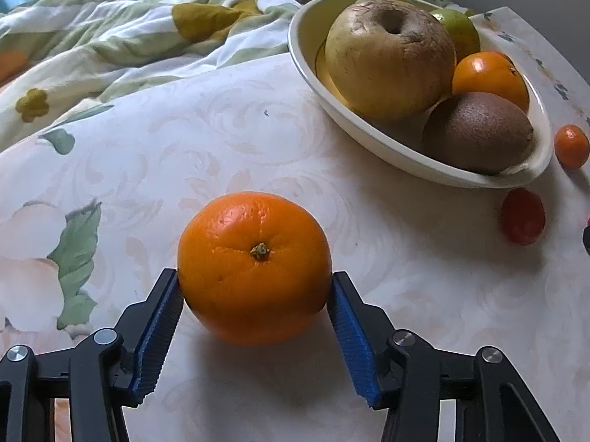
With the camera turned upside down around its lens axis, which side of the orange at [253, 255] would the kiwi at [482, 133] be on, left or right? left
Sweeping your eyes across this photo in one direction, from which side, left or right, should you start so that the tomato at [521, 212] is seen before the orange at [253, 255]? right
